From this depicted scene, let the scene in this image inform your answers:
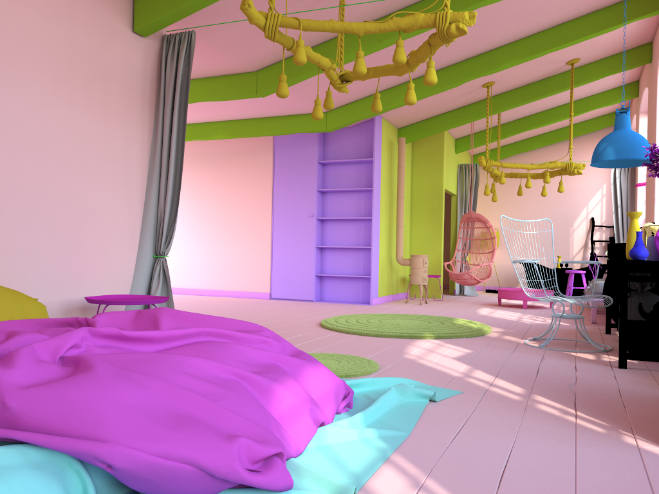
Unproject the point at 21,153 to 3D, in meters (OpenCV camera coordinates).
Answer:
(-2.11, -0.69, 3.91)

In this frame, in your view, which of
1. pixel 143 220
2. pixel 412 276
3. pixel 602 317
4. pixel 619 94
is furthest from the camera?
pixel 619 94

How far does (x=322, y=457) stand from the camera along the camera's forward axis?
2272mm

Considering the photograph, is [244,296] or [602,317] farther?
[244,296]

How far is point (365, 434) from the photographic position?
2.53 m

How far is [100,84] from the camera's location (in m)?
4.54

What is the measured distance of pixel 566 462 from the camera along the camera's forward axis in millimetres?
2283

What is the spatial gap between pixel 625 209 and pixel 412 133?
4364 millimetres

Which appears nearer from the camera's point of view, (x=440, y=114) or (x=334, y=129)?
(x=334, y=129)

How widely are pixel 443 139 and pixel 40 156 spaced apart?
321 inches

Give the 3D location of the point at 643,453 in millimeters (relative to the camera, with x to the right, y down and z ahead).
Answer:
(1328, 844, 2411)

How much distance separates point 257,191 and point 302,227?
109cm

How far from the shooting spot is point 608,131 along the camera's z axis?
499 inches

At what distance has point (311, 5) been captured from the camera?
555 cm

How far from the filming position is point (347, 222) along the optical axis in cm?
950

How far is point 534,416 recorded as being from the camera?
293 cm

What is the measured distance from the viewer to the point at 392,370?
13.1 ft

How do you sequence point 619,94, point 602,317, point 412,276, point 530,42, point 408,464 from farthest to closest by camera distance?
1. point 619,94
2. point 412,276
3. point 602,317
4. point 530,42
5. point 408,464

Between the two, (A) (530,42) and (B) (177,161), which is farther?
(A) (530,42)

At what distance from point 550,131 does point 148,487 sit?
13.1m

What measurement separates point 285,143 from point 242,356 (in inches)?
295

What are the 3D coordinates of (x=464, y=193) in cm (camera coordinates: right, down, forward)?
(285, -127, 1202)

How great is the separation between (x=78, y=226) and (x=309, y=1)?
3017 millimetres
